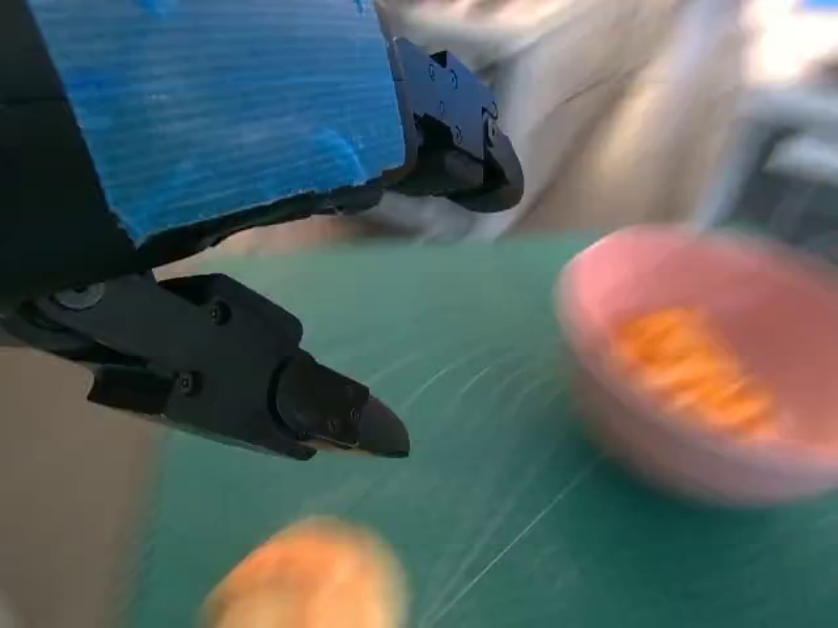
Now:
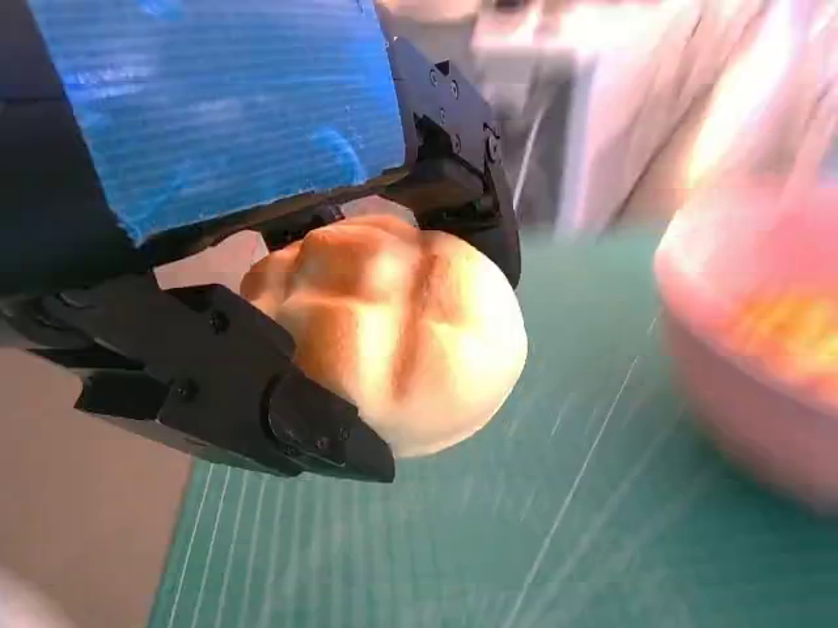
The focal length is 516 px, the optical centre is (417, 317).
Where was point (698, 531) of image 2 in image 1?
[582, 505]
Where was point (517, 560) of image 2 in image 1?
[443, 534]
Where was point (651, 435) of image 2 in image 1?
[551, 426]
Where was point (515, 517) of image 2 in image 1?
[441, 498]
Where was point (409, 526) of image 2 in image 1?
[354, 509]
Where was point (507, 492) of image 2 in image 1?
[435, 478]
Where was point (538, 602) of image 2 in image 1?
[460, 566]
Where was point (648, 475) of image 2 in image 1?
[547, 461]
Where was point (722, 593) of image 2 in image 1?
[595, 551]
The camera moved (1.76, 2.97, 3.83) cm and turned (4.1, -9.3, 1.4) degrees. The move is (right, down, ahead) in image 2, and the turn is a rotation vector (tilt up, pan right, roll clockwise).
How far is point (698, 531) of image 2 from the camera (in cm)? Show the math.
Same point in image 1: (582, 505)
Lens distortion: small
Corrected for the turn = (582, 505) rotated by (-4.1, 9.3, -1.4) degrees = (693, 558)
Shift in y = 558 - 531 = 27 px
Pixels from centre = 558 - 317 = 241 px
Depth = (focal length · move down - pixels from centre · move ahead) / shift = (516 · 2.97 - 241 · 3.83) / 27 = (1532.52 - 923.03) / 27 = 609.49 / 27 = 22.6 cm
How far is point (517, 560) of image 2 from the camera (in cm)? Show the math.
Same point in image 1: (443, 534)
Lens distortion: small
Corrected for the turn = (443, 534) rotated by (-4.1, 9.3, -1.4) degrees = (537, 583)
Shift in y = 583 - 560 = 23 px
Pixels from centre = 583 - 317 = 266 px
Depth = (focal length · move down - pixels from centre · move ahead) / shift = (516 · 2.97 - 266 · 3.83) / 23 = (1532.52 - 1018.78) / 23 = 513.74 / 23 = 22.3 cm
